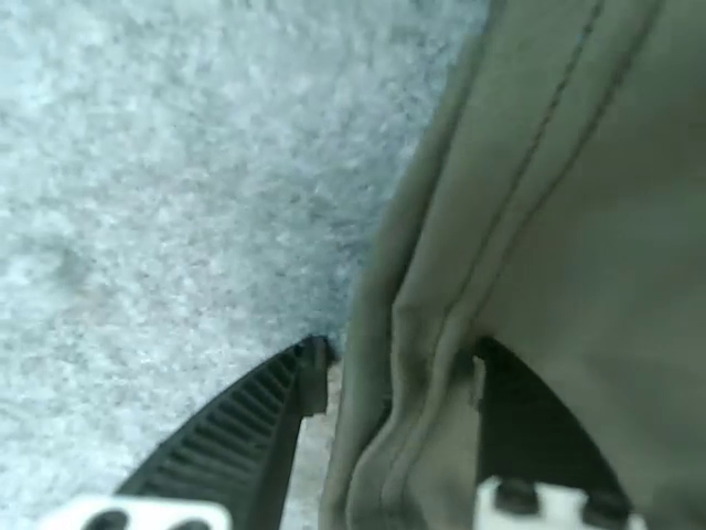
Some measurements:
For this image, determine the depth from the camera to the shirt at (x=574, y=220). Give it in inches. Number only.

5.1

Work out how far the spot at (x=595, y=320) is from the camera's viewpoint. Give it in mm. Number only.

142

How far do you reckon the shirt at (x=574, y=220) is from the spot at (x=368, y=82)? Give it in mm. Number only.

64

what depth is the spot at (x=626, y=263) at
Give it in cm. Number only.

13.5

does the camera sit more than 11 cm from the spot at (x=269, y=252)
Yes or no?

yes

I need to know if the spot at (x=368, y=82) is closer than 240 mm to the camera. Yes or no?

yes

